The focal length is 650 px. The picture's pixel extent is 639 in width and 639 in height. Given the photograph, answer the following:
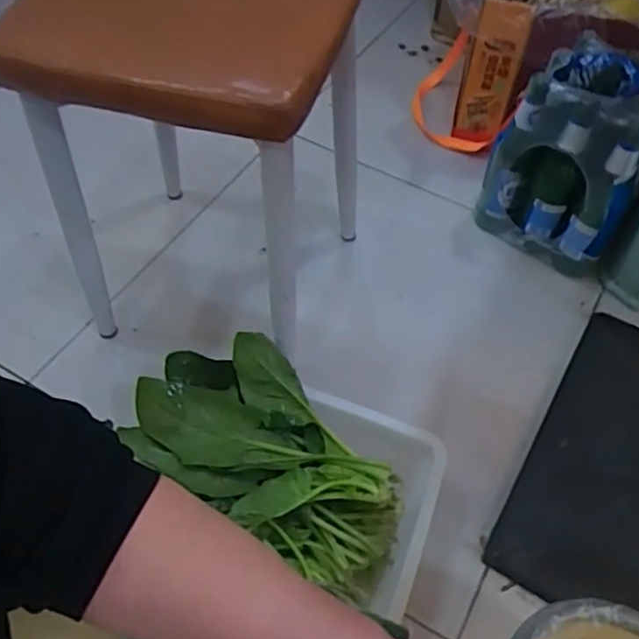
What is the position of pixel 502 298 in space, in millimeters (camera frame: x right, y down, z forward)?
(269, -30, 941)

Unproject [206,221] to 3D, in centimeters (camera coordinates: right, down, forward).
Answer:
(-17.9, -15.7, 103.1)

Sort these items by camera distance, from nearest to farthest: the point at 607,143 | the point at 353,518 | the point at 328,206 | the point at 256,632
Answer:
the point at 256,632 → the point at 353,518 → the point at 607,143 → the point at 328,206

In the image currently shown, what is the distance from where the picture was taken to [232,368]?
0.742 metres

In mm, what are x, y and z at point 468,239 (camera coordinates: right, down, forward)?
(233, -125, 1000)

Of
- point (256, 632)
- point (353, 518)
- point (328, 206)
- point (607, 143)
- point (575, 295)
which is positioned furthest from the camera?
point (328, 206)

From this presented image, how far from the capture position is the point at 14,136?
106.9cm

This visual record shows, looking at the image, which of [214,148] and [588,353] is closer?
[588,353]

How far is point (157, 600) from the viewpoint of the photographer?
1.163 feet

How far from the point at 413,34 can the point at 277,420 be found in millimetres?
961

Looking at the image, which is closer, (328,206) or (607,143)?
(607,143)

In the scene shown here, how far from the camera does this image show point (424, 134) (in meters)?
1.147

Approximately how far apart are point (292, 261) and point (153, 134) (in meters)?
0.318

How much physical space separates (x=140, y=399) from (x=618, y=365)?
0.615m

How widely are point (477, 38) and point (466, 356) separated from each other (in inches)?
19.45

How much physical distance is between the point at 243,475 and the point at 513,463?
0.336 metres

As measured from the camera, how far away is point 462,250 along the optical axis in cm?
98.8

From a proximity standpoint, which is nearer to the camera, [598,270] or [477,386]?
[477,386]

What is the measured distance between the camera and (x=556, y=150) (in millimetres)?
853

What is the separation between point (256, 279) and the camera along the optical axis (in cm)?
97.2

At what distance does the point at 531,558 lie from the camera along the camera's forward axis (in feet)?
2.332

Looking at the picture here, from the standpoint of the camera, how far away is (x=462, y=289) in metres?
0.951

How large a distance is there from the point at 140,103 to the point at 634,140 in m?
0.587
